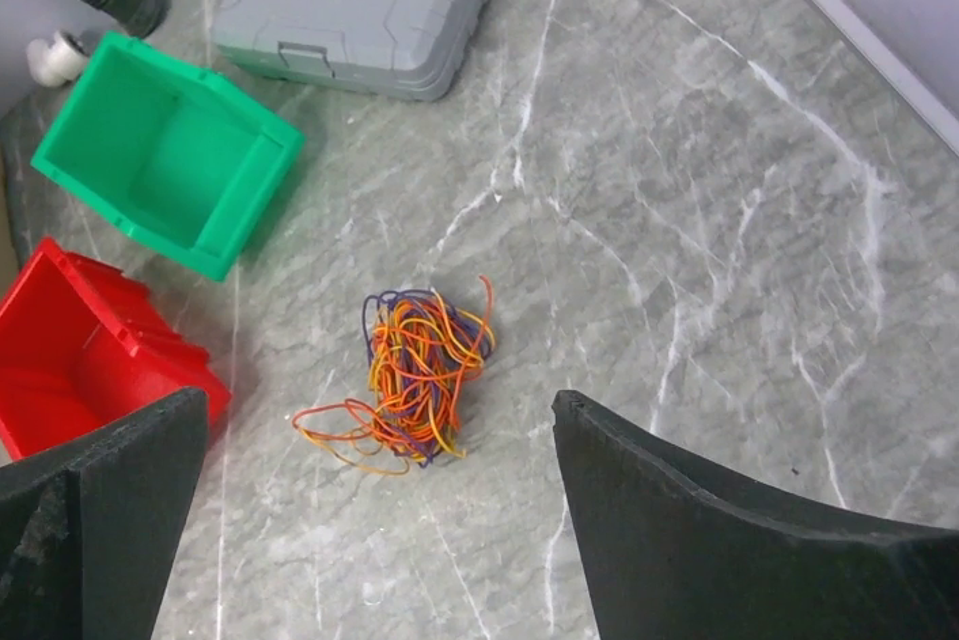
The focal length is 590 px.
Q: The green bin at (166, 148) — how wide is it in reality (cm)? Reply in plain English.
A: Close to 12.1 cm.
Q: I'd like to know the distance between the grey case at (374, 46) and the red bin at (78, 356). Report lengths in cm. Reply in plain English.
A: About 34.2 cm.
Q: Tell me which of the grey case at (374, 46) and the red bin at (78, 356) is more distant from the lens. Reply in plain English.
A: The red bin, I'd say.
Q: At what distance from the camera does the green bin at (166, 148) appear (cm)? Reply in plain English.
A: Maybe 50.0 cm.
